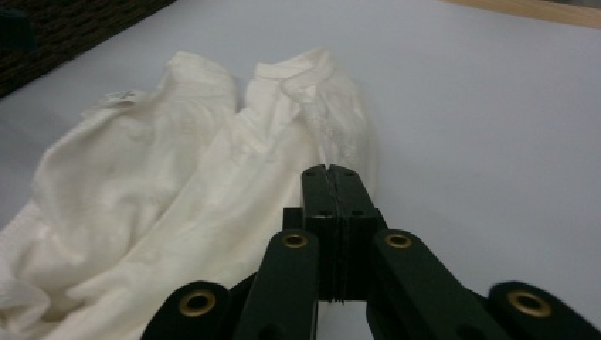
### Is the point at column 367, row 48 nearer to the camera than the point at column 200, row 115, or the other way round?
the point at column 200, row 115

### How far back from the lens is the point at column 535, row 94?
9.2 inches

### For the log: distance between the point at column 200, row 115 and the point at column 367, row 48?
6.5 inches

